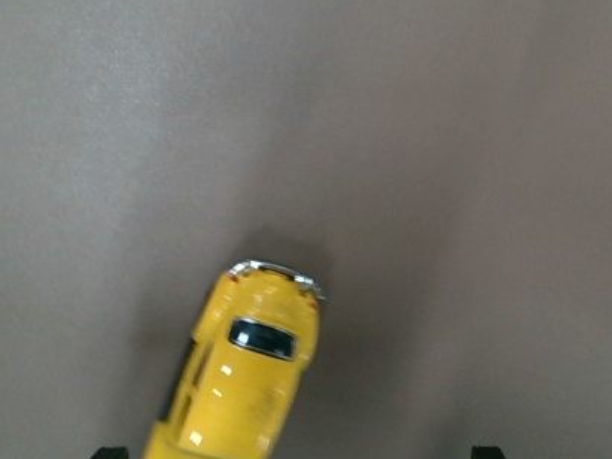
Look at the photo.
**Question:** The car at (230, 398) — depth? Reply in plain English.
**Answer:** Close to 21.3 centimeters.

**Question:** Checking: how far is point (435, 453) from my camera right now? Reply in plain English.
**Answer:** It's roughly 26.5 centimeters from the lens.

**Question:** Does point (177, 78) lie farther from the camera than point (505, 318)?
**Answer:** no

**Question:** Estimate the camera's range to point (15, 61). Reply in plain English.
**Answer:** Approximately 21.6 centimeters.

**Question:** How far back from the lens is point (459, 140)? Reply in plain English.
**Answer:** Depth: 24.5 centimeters.

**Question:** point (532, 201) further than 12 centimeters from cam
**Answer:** yes

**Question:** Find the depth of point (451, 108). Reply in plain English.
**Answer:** Roughly 24.2 centimeters.

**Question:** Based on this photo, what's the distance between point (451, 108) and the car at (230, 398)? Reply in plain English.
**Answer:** ~14.8 centimeters

